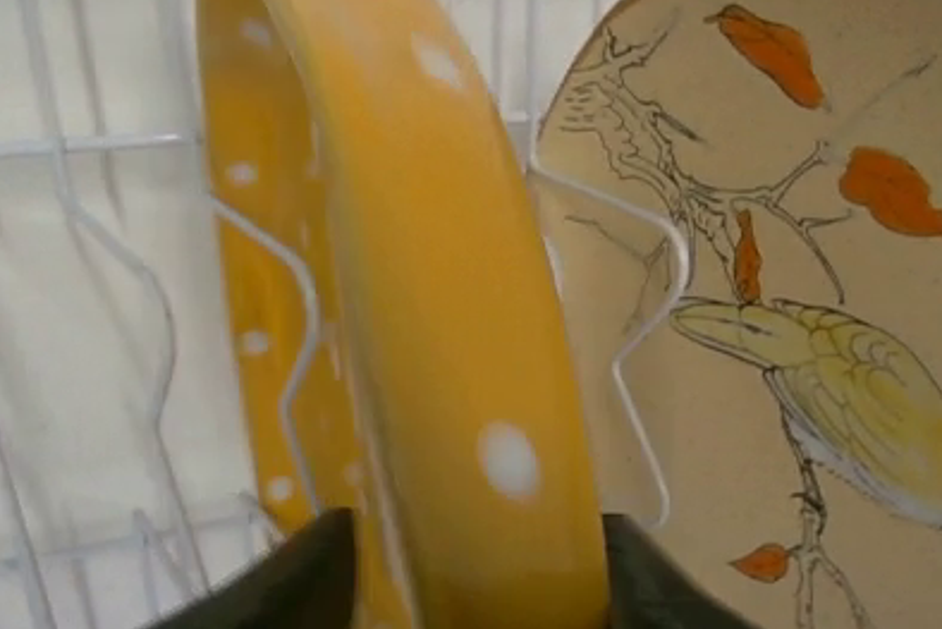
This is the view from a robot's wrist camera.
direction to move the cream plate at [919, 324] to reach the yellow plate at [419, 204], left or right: left
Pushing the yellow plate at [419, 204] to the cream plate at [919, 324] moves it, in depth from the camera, farther
